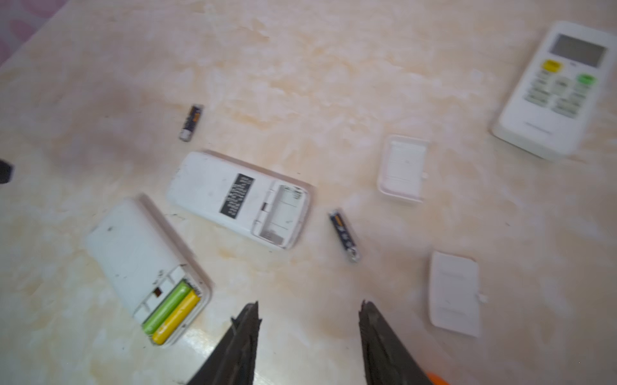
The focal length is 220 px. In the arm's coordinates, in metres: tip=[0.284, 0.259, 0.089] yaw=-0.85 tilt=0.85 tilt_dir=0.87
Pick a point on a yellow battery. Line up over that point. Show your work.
Yellow battery: pixel (187, 305)
Where the gripper would land: (321, 300)
Gap right in the picture ≈ -0.107 m
Gap up in the picture ≈ -0.003 m
Picture right, in the arm's axes = (cos(yaw), sin(yaw)) = (cos(-0.85), sin(-0.85)) = (0.660, -0.751)
Picture up, in the arm's axes = (-sin(yaw), cos(yaw)) = (0.751, 0.660)
Move = gap right · picture right + gap up · picture up = -0.107 · (0.660, -0.751) + (-0.003) · (0.751, 0.660) = (-0.073, 0.078) m
Target = tip + move = (0.284, 0.259) + (-0.073, 0.078) = (0.211, 0.337) m
Distance to move = √((-0.073)² + 0.078²) = 0.107 m
Lined up before moving (within 0.02 m)? 0.107 ≥ 0.02, so no
